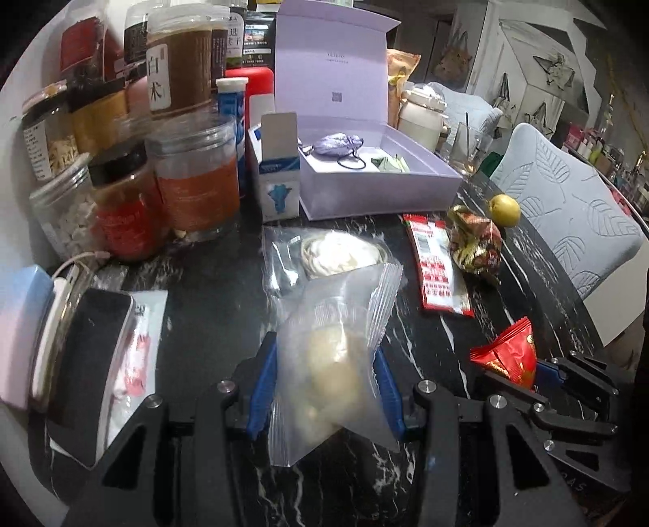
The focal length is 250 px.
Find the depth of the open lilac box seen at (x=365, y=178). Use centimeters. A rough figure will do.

~25 centimetres.

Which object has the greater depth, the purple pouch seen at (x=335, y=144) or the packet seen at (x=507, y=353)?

The purple pouch.

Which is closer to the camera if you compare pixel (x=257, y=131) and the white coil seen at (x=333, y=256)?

The white coil seen at (x=333, y=256).

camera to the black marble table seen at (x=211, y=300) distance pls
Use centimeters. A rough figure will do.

~19 centimetres.

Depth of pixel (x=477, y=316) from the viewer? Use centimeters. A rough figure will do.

~21 centimetres.

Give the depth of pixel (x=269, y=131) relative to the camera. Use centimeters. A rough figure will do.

~18 centimetres.

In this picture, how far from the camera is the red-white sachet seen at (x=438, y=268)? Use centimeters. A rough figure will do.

~23 centimetres.

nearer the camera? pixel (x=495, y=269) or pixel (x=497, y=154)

Pixel (x=495, y=269).

